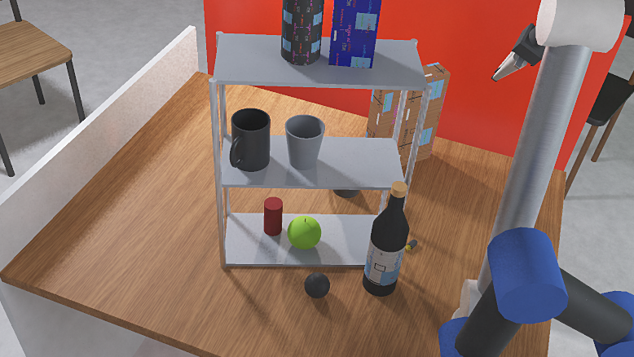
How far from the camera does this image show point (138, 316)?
1296mm

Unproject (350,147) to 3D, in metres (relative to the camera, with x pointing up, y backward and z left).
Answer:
(0.066, -1.348, -0.074)

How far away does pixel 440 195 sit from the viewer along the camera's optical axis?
162.9 cm

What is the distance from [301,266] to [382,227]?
260 mm

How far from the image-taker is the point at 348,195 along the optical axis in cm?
159.1

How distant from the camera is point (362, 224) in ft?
4.99

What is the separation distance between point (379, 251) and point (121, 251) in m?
0.59

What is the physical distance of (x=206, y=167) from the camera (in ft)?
5.41

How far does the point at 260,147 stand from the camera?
4.046 ft

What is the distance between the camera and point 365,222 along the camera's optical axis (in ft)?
5.01

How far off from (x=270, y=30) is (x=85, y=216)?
0.80 meters

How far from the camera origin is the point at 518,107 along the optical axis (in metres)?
1.78

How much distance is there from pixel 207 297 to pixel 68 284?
0.986 feet

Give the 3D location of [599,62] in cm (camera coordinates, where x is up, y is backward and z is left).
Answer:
(30.2, -161.2, -73.6)

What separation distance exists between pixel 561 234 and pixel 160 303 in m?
1.97

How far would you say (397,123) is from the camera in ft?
4.42

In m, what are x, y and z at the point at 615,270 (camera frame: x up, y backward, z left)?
(-0.381, -2.568, -1.240)

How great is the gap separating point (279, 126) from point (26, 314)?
32.07 inches
